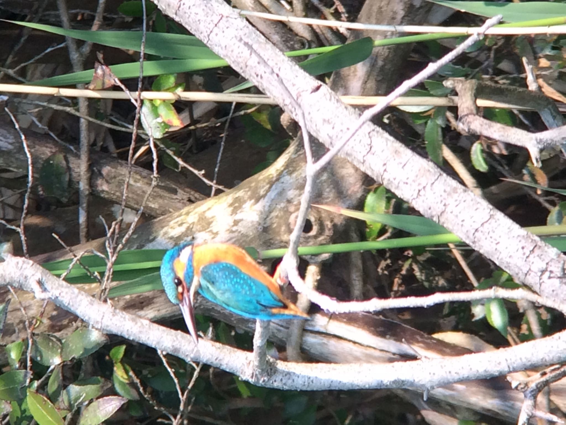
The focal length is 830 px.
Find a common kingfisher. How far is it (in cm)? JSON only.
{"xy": [223, 282], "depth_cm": 54.9}
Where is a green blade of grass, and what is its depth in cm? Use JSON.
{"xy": [135, 71], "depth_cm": 65.6}
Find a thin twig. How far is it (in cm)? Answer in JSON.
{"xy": [238, 100], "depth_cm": 69.5}
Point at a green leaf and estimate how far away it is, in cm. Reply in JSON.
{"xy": [135, 41], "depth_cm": 64.9}
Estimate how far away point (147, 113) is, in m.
0.744
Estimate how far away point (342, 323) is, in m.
0.717
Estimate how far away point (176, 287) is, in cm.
57.2
